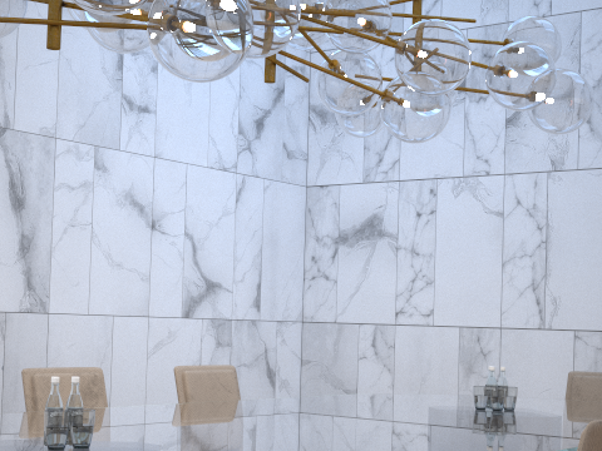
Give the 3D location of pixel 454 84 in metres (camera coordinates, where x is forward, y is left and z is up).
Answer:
(4.15, -0.57, 0.52)

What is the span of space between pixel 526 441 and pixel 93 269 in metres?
4.77

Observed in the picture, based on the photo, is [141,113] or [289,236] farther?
[289,236]

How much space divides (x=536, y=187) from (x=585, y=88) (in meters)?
4.23

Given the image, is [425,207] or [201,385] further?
[425,207]

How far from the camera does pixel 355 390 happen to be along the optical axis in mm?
9771

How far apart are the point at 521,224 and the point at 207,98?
2757mm

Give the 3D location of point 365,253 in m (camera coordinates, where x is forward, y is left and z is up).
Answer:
(9.84, -0.57, -0.25)

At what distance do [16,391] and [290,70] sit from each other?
4123 millimetres

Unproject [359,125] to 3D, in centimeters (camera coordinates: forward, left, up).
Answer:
(558, -29, 50)

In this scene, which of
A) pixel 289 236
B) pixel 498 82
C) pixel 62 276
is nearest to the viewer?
pixel 498 82

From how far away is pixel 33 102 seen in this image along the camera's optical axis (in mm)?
7755

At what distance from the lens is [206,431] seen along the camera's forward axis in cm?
399

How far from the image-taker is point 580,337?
338 inches

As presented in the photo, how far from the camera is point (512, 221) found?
29.6 feet

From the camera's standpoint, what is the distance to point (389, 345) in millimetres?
9609

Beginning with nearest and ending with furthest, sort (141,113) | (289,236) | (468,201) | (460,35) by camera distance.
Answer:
1. (460,35)
2. (141,113)
3. (468,201)
4. (289,236)

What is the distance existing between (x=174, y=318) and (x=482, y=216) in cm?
265

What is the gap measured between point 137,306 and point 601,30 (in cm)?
416

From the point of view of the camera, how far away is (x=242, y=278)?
9523mm

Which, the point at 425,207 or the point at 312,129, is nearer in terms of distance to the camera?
the point at 425,207

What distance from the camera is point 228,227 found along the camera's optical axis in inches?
370

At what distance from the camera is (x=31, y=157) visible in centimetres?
773
